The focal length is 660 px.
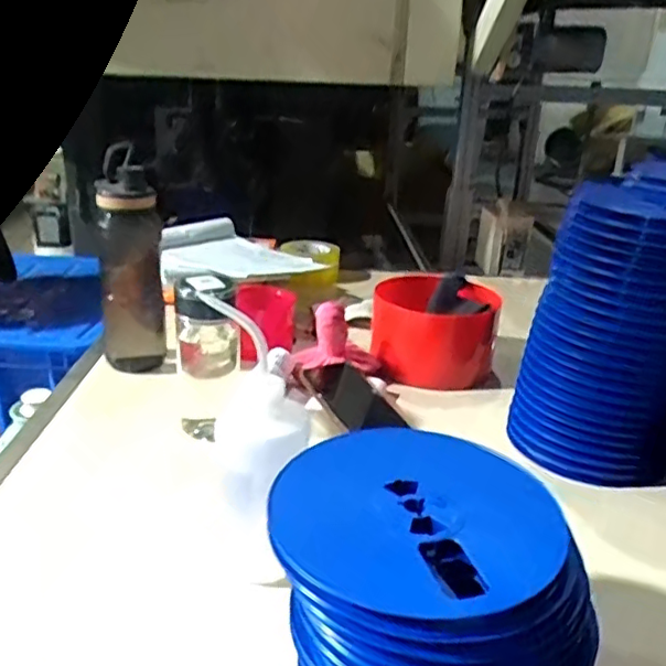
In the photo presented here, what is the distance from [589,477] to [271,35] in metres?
1.01

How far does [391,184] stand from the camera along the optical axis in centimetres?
286.7

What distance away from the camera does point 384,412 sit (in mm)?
766

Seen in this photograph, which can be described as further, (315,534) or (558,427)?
(558,427)

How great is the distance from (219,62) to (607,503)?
1.21 m

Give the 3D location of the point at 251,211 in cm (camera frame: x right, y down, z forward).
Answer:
(-26.2, -39.5, 215.1)

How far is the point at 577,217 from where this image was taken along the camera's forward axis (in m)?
0.63

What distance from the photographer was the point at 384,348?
87.3 centimetres

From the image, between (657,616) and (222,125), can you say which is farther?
(222,125)

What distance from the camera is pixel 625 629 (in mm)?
494

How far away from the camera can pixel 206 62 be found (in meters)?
1.45

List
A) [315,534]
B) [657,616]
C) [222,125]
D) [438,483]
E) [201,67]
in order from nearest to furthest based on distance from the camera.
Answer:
[315,534] → [438,483] → [657,616] → [201,67] → [222,125]

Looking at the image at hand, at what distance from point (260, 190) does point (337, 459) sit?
1773 mm

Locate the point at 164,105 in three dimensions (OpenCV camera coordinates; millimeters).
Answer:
(-408, -552, 1610)

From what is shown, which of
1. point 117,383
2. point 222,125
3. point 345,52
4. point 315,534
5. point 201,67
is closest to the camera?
point 315,534

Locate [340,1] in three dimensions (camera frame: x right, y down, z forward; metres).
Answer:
(0.012, -0.574, 1.151)

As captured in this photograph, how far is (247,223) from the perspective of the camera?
2103 mm

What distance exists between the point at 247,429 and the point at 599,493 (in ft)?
1.19

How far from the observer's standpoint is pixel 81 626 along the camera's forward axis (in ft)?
2.01

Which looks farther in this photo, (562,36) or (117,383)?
(562,36)

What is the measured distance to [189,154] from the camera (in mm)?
1755

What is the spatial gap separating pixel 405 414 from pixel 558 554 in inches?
16.08

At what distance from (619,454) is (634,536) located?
26.6 centimetres
